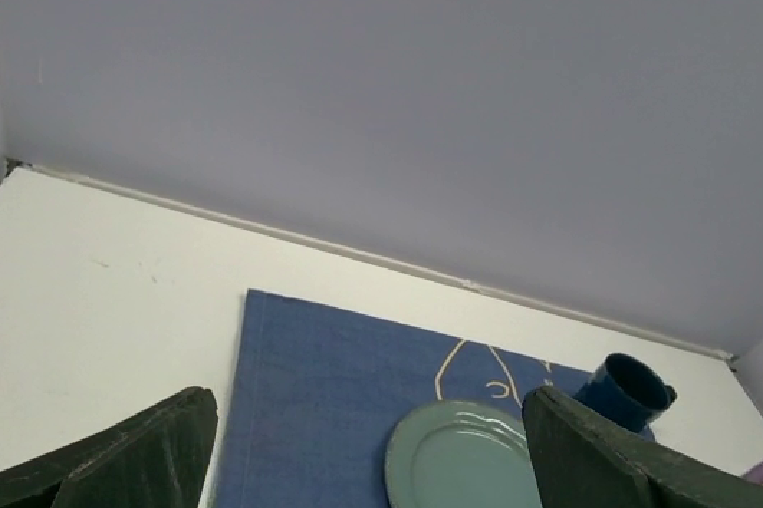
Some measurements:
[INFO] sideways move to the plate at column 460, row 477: right 7.3 centimeters
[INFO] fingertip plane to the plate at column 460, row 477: 15.6 centimeters
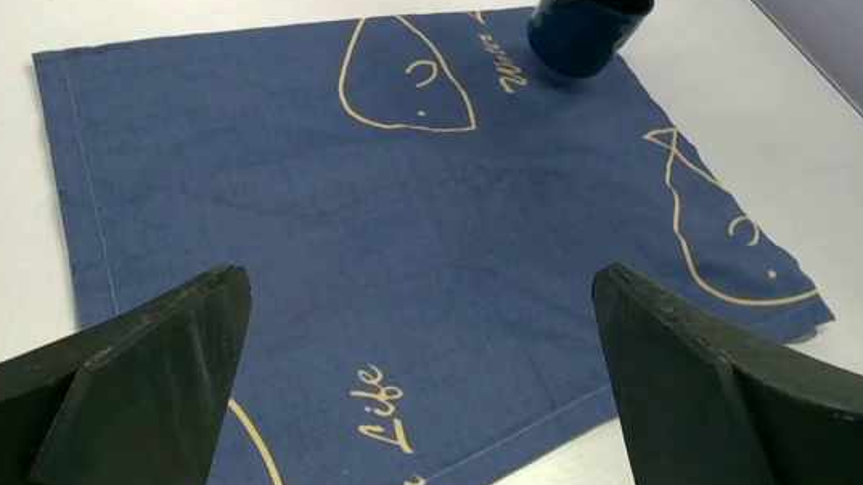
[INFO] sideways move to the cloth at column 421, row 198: left 1.3 centimeters
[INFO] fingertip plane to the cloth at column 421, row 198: 23.3 centimeters
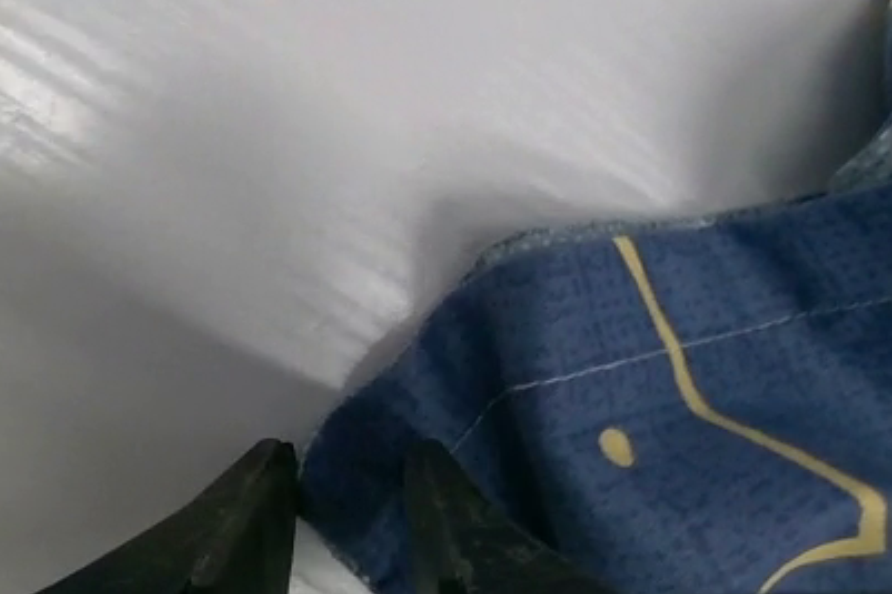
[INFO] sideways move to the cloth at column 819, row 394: right 7.7 centimeters
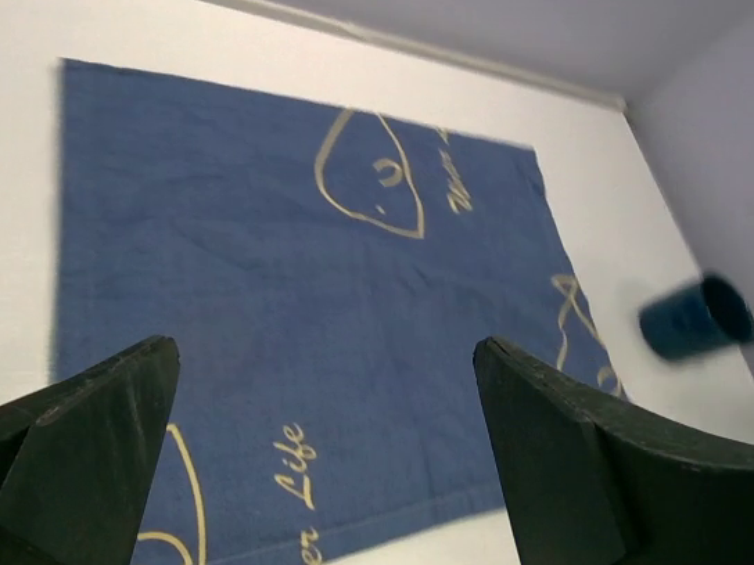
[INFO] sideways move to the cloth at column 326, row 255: left 1.2 centimeters
